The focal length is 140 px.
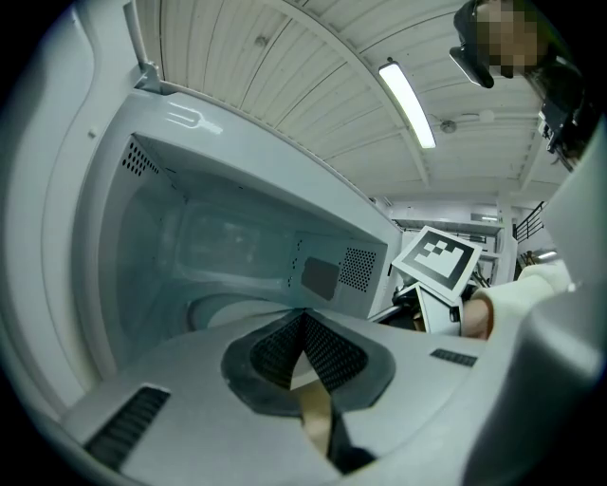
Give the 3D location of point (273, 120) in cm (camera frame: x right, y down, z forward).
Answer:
(-57.0, -227.1, 216.2)

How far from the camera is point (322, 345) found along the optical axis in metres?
0.078

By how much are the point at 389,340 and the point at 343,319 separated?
0.032 m

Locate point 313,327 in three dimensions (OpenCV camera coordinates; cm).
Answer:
(0.6, 5.7, 8.7)

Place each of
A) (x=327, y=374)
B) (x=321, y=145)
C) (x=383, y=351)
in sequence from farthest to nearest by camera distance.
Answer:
(x=321, y=145) > (x=327, y=374) > (x=383, y=351)

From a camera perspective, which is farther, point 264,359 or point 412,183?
point 412,183

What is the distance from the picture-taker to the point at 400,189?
3.212m

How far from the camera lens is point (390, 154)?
2.235 m

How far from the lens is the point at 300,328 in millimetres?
95

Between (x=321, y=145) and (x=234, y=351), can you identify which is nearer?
(x=234, y=351)

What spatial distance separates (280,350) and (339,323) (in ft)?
0.130

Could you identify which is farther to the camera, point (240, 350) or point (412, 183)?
point (412, 183)

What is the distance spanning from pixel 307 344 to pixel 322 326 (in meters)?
0.030

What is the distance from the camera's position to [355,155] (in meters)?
2.650

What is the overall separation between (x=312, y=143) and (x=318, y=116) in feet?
2.492

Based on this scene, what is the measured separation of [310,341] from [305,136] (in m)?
3.229

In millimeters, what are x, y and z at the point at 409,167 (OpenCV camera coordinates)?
(2138, -1516, 2339)

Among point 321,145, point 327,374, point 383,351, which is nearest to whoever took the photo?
point 383,351

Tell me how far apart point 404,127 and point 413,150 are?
20.62 inches

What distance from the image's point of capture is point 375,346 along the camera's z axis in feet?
0.177

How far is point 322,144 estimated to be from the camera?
2.624 metres

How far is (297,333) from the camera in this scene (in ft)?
0.303

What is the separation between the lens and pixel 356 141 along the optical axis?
2.268 m
